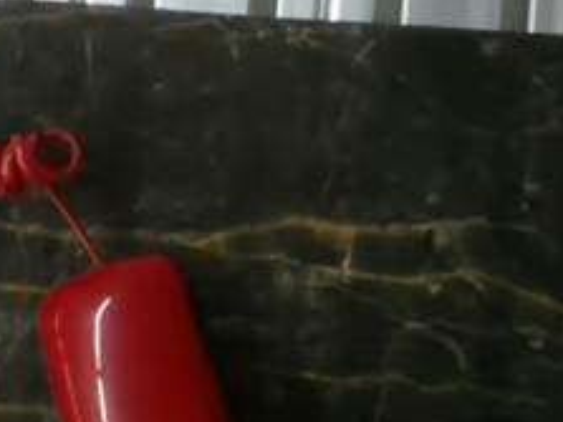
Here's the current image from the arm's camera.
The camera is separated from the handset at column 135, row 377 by 32 cm.
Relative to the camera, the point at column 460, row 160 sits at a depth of 36 cm.
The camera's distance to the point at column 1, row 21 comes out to 36 cm.
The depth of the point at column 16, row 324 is 35 cm.
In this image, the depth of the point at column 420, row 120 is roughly 36 cm.
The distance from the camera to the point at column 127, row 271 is 33 cm.
